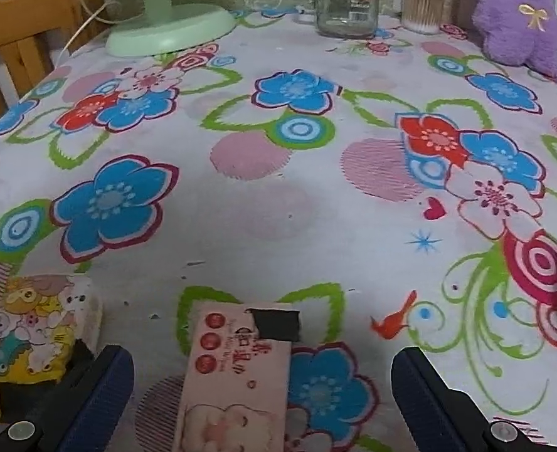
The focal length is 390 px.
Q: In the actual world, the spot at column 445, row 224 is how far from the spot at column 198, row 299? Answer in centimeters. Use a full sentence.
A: Measured point to point, the spot at column 445, row 224 and the spot at column 198, row 299 are 13.8 cm apart.
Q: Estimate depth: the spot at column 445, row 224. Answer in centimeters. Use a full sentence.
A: By my estimate, the spot at column 445, row 224 is 20.3 cm from the camera.
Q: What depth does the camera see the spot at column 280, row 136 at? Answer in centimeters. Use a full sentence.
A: From where the picture was taken, the spot at column 280, row 136 is about 26.4 cm away.
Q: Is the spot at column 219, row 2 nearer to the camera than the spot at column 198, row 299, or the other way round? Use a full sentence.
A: Comparing the spot at column 198, row 299 with the spot at column 219, row 2, the nearer to the camera is the spot at column 198, row 299.
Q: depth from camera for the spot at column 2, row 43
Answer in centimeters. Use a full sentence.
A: From the lens, the spot at column 2, row 43 is about 52.0 cm away.
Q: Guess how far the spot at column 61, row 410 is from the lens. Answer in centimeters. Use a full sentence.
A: The scene depth at the spot at column 61, row 410 is 7.3 cm.
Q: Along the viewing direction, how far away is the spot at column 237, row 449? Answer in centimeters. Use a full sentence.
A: From where the picture was taken, the spot at column 237, row 449 is about 11.8 cm away.
